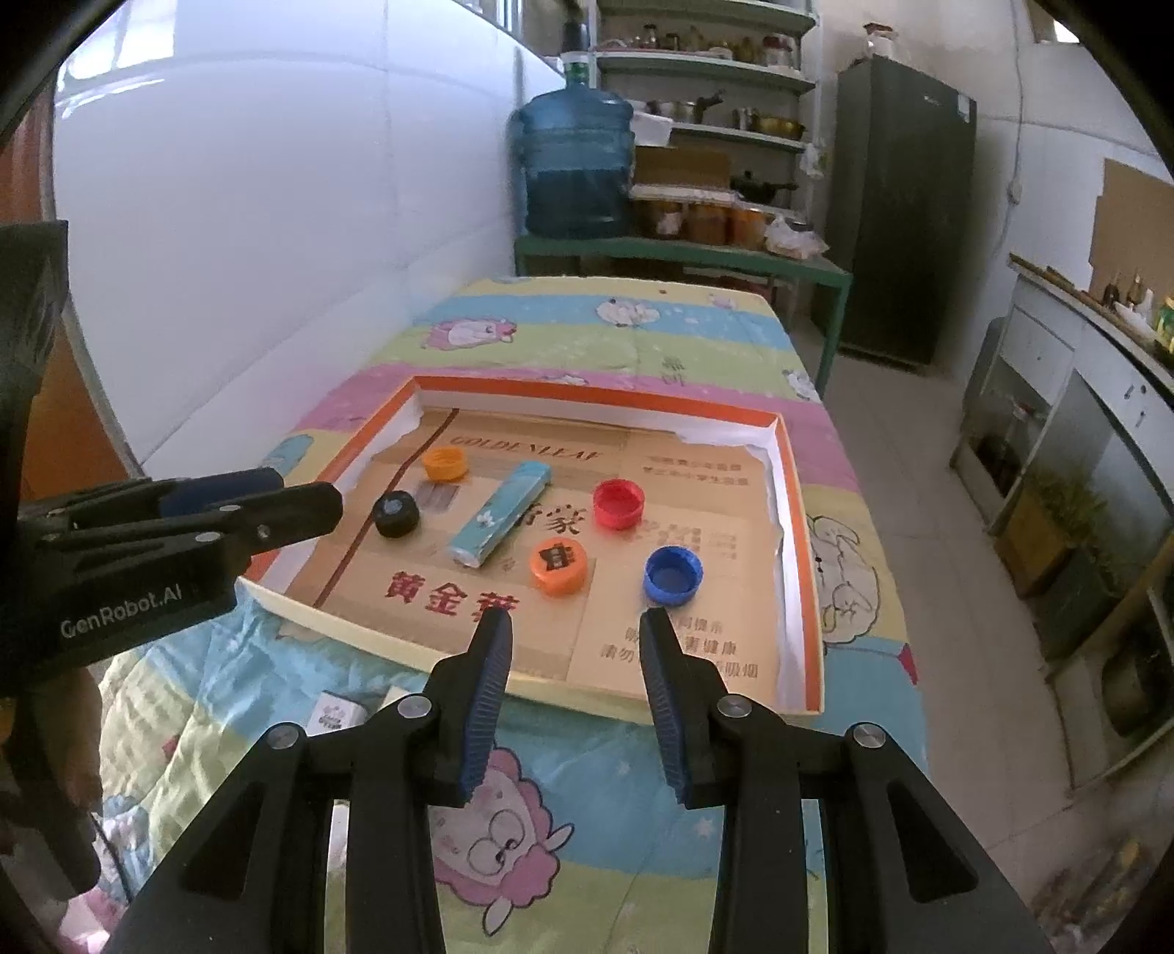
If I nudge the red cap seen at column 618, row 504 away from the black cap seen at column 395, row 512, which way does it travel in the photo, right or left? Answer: right
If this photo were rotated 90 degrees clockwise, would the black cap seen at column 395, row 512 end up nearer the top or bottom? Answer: top
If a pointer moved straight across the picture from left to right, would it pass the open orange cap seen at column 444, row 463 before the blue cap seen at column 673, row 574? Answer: yes
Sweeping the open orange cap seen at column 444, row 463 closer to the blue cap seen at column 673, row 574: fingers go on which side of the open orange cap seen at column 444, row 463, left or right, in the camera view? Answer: left
